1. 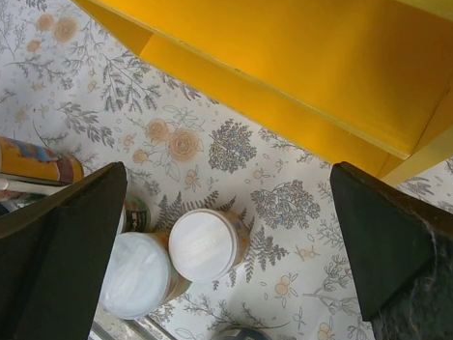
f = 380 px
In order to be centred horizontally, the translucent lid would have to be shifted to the right.
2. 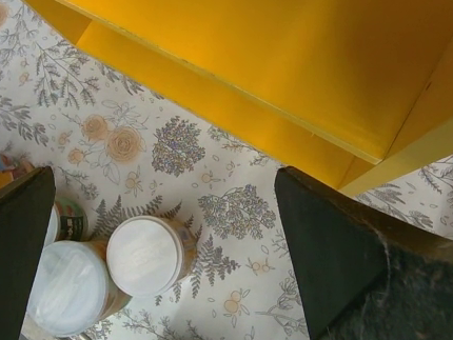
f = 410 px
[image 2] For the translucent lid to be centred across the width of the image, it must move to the right.
